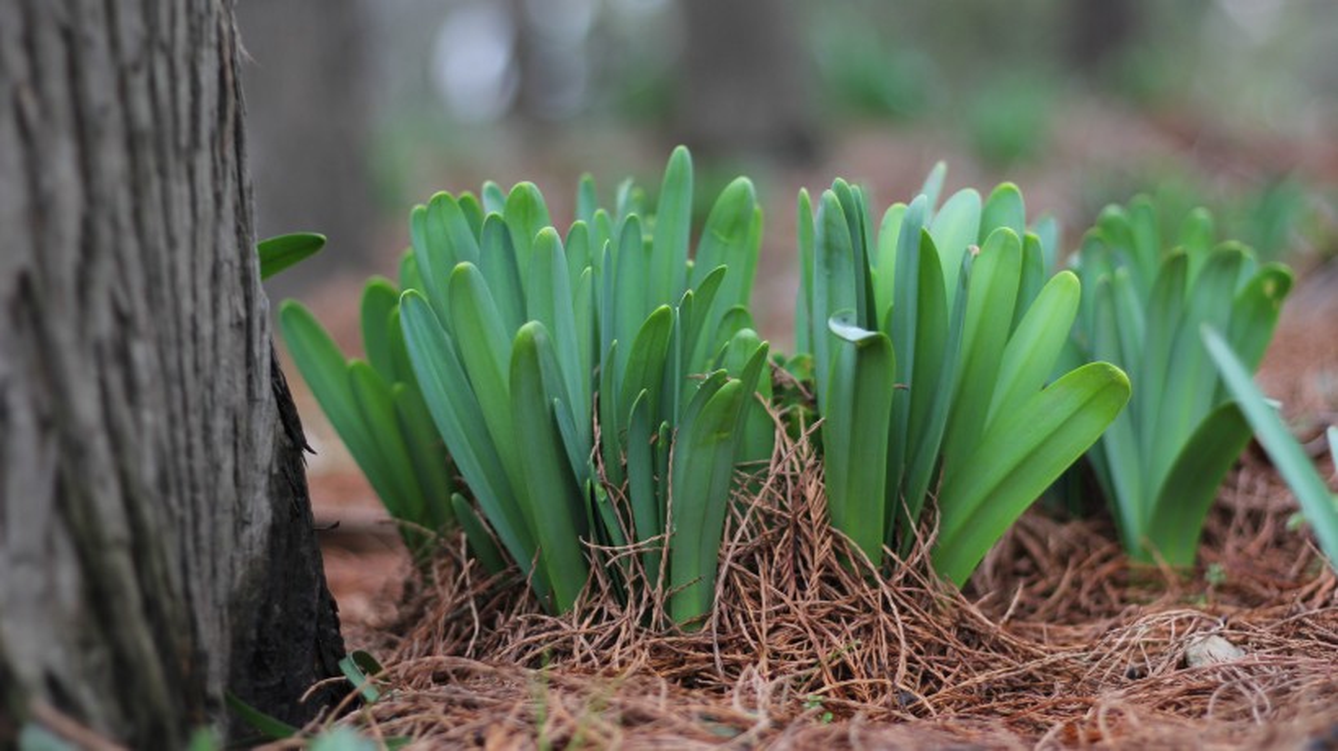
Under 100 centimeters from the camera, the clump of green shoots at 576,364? yes
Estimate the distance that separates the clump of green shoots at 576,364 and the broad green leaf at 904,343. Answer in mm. 159 millimeters
